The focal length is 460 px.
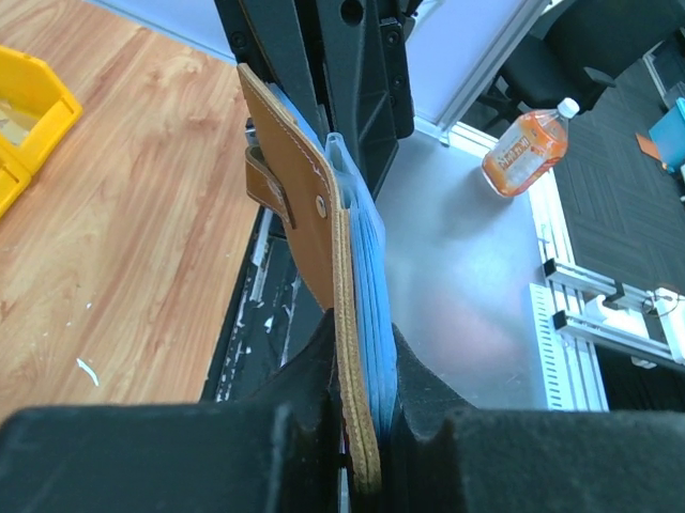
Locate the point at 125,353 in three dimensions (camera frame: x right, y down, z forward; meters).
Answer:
(-0.223, 0.100, 0.485)

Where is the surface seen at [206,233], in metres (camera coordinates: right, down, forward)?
(-0.172, -0.029, 0.595)

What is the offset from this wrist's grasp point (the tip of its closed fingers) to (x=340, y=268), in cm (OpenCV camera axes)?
(-0.7, -1.8, -5.5)

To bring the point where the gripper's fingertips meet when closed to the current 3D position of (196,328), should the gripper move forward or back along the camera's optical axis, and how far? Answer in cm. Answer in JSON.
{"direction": "forward", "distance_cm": 37.7}

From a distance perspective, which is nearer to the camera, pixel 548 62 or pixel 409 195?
pixel 409 195

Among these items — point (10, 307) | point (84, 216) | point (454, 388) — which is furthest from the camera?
point (454, 388)

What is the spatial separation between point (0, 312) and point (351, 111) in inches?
18.26

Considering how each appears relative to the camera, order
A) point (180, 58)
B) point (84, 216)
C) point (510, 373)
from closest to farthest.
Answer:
point (84, 216) → point (510, 373) → point (180, 58)

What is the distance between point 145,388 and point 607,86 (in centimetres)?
232.4

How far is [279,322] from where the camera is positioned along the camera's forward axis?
0.569 metres

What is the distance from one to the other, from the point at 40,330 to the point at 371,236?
47.9 cm

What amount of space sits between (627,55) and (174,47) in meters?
2.171

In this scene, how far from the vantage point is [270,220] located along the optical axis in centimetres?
64.6

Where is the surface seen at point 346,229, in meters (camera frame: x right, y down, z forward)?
(0.001, -0.006, 0.101)

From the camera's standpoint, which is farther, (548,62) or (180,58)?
(548,62)

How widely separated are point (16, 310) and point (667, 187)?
399.2 centimetres

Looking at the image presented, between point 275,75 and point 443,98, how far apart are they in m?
0.800

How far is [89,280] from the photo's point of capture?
51.0cm

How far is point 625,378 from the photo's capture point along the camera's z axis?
0.777m

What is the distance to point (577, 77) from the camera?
224.8cm

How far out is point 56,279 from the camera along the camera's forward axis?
1.628 feet

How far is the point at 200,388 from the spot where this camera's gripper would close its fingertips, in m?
0.399

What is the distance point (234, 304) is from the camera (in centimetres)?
56.1

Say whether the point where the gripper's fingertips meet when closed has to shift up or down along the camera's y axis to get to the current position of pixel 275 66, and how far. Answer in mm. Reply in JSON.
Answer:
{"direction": "up", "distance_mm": 84}

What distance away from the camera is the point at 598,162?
3.051 m

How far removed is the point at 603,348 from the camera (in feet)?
2.599

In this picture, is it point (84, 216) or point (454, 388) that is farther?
point (454, 388)
